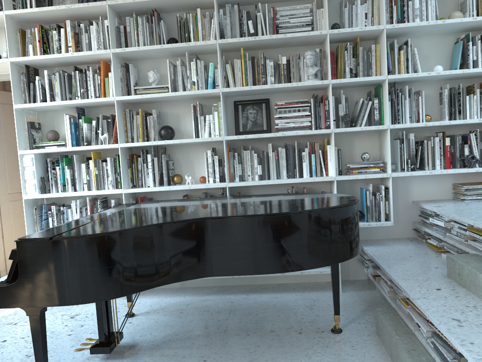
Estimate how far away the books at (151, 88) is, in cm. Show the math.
Edges: (134, 90), (169, 88)
Real size ≈ 29.0 cm
Size in the image = √((169 - 134)² + (90 - 88)²) = 35 px
Focal length ≈ 420 px
Depth = focal length × real size / size in the image = 420 × 29.0 / 35 = 348.0 cm
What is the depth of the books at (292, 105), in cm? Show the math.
Edges: (274, 105), (309, 103)
Real size ≈ 28.8 cm
Size in the image = √((309 - 274)² + (105 - 103)²) = 35 px
Depth = focal length × real size / size in the image = 420 × 28.8 / 35 = 345.6 cm
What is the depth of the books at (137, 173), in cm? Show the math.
Edges: (135, 154), (138, 187)
Real size ≈ 28.1 cm
Size in the image = √((138 - 135)² + (187 - 154)²) = 33 px
Depth = focal length × real size / size in the image = 420 × 28.1 / 33 = 357.6 cm
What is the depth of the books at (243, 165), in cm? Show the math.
Edges: (242, 145), (244, 181)
Real size ≈ 30.0 cm
Size in the image = √((244 - 242)² + (181 - 145)²) = 36 px
Depth = focal length × real size / size in the image = 420 × 30.0 / 36 = 350.0 cm
